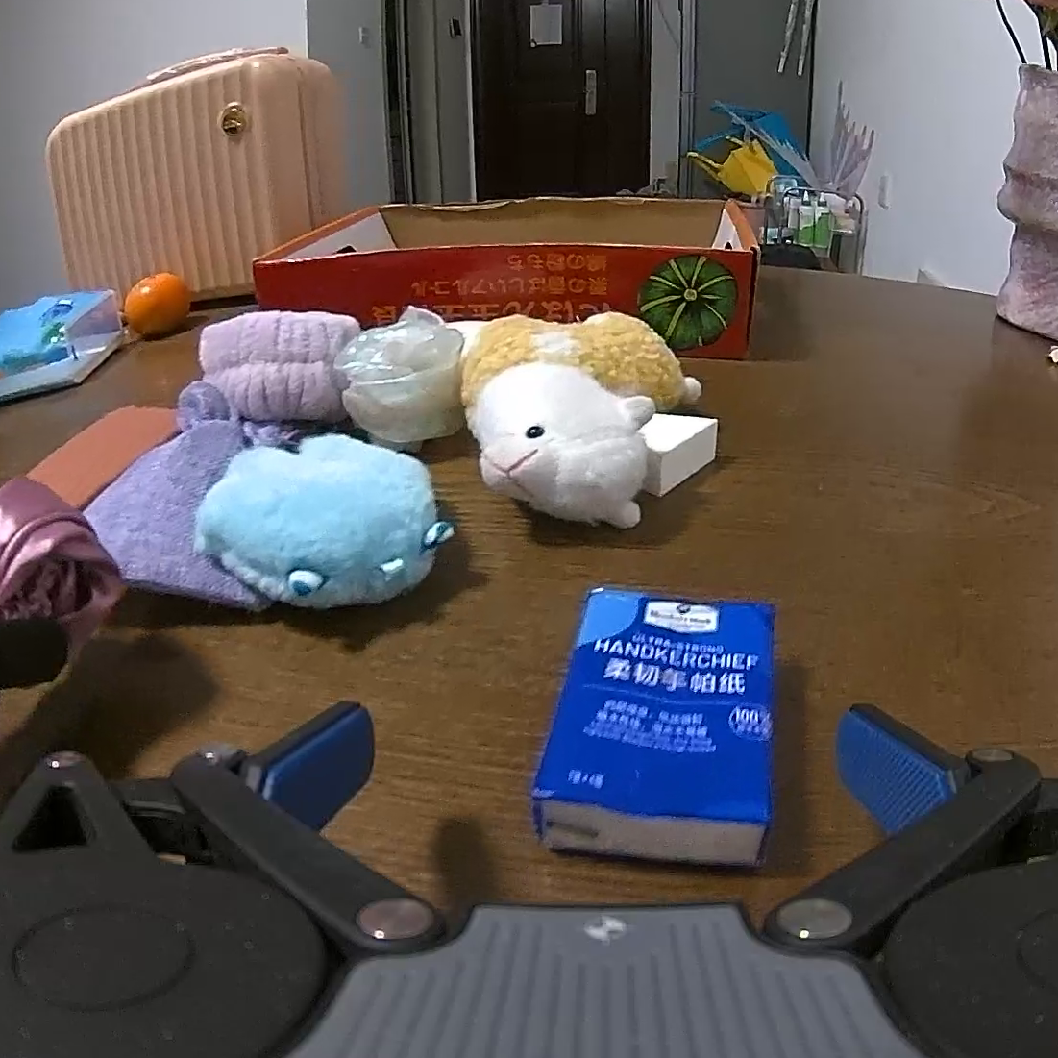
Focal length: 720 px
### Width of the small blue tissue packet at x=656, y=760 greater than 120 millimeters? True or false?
False.

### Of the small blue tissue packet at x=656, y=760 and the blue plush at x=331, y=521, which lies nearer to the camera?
The small blue tissue packet.

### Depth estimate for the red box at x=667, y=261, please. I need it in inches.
About 15.5 inches.

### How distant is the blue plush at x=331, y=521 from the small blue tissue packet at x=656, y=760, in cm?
About 12.7 centimeters.

